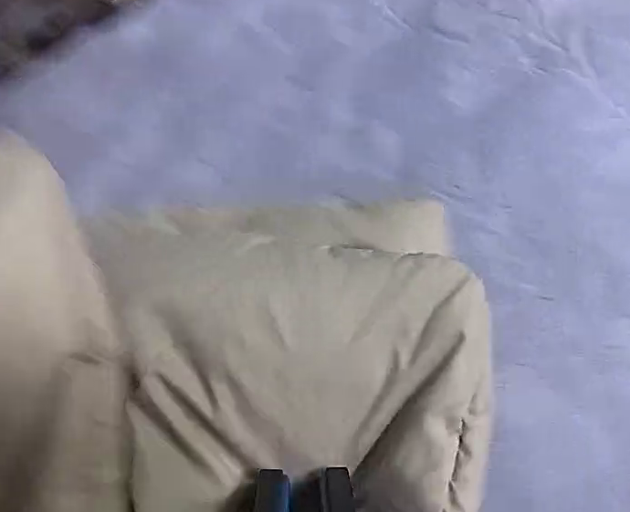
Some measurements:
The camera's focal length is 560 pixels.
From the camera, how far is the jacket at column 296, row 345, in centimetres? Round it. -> 14 centimetres
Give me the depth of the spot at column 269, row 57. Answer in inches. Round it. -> 11 inches
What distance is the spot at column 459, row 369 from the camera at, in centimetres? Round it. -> 13 centimetres
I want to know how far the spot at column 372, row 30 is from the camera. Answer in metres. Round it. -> 0.26 metres
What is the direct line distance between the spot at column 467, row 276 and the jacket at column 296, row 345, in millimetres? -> 50 millimetres
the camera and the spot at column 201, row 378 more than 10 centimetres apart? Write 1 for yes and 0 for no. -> 1
